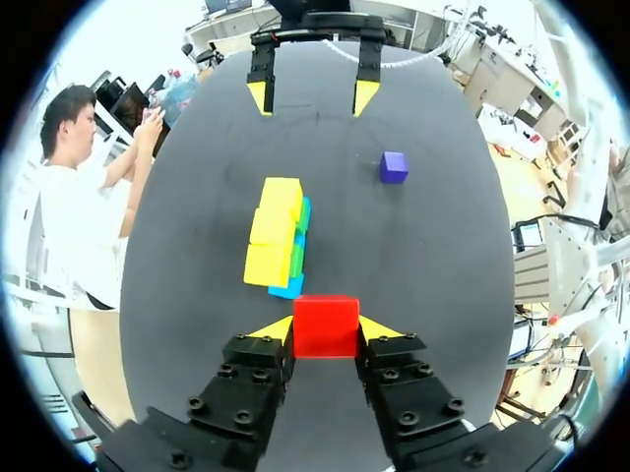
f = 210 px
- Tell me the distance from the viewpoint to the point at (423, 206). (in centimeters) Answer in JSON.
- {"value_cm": 25.7}
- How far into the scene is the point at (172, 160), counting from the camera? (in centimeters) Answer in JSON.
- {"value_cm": 30.0}
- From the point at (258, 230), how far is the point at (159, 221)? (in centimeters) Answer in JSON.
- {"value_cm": 24.8}
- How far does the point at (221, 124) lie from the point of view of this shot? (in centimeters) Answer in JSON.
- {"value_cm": 31.5}
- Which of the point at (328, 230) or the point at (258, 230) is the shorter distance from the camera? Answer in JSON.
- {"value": "point at (258, 230)"}
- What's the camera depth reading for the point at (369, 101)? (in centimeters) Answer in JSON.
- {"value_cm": 31.3}
